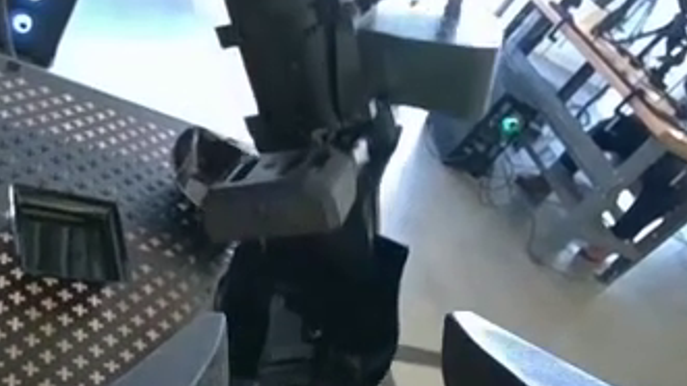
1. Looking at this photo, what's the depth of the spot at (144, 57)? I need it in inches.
104.8 inches
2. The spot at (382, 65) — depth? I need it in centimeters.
29.3 centimeters
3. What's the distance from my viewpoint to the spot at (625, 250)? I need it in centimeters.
356.9 centimeters
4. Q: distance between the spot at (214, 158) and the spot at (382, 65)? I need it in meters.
0.206 meters
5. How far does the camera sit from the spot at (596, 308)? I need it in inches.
132.3 inches
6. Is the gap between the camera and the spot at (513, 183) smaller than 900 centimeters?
Yes
